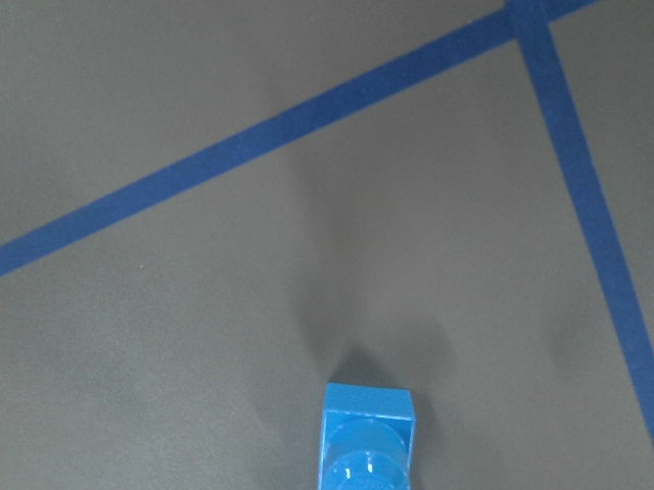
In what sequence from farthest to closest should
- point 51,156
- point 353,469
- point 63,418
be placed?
1. point 63,418
2. point 51,156
3. point 353,469

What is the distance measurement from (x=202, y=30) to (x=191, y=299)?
0.093 m

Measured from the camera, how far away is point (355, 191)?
0.163m

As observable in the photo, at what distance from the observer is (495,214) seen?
16.2 centimetres

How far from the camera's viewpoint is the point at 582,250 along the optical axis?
164mm

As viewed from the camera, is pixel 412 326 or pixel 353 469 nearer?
pixel 353 469

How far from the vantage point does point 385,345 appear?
175 millimetres

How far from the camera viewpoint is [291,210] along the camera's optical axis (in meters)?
0.166

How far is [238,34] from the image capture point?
15.4 centimetres

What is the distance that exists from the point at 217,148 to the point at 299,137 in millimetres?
29

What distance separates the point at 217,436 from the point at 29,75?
14.8 cm

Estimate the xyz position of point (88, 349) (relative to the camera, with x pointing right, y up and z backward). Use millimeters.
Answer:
(-92, -39, -184)

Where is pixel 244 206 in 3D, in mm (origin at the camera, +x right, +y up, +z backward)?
(-29, 14, -166)

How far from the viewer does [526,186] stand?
16.0 centimetres

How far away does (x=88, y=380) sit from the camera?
0.612 ft

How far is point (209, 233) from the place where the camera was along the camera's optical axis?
0.556ft

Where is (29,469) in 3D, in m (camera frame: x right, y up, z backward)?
(-0.125, -0.093, -0.197)

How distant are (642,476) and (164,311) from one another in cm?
19.3

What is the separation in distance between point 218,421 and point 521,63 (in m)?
0.169

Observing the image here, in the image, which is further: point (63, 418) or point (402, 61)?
point (63, 418)

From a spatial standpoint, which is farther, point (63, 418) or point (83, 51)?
point (63, 418)

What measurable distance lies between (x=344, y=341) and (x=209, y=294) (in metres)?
0.053

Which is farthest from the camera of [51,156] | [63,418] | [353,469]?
[63,418]
